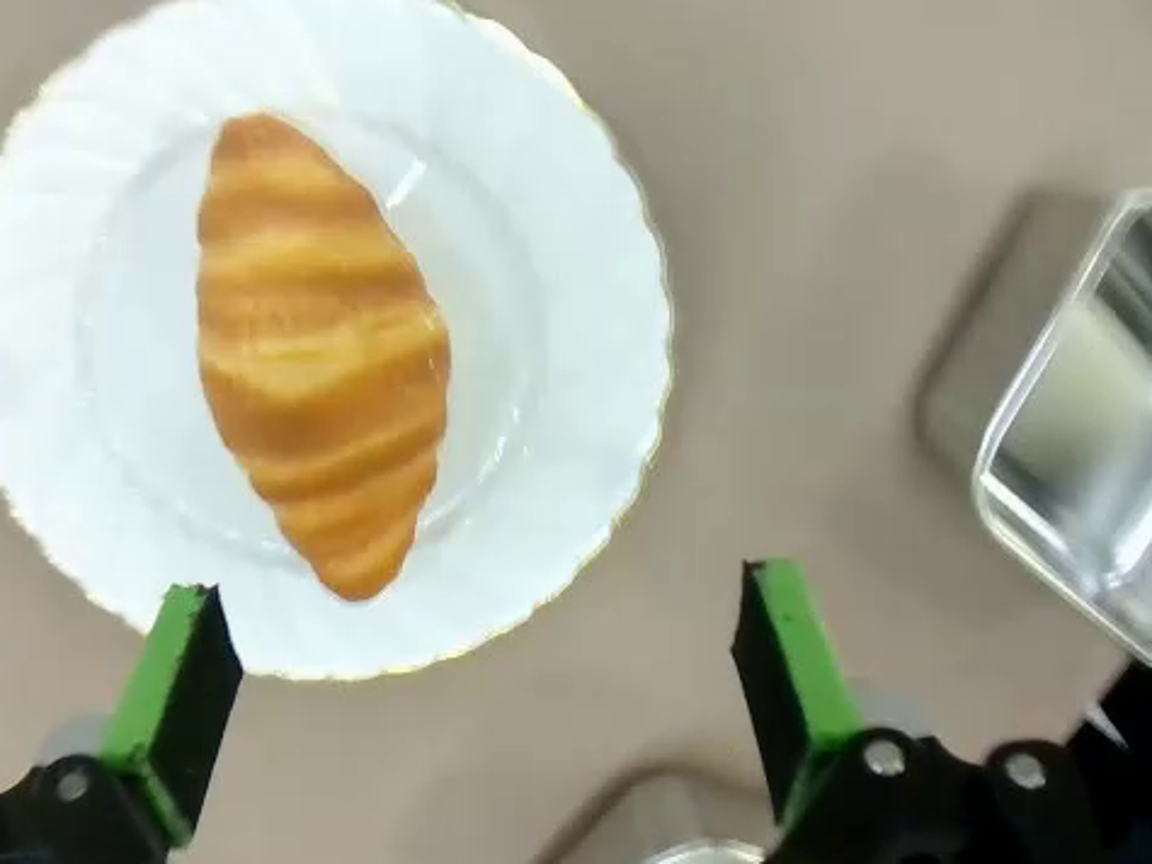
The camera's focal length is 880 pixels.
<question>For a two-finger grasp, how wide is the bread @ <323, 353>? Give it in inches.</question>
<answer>Around 2.7 inches</answer>
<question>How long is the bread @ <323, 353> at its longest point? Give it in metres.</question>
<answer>Around 0.129 metres</answer>
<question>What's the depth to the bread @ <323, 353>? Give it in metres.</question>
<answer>Around 0.224 metres</answer>
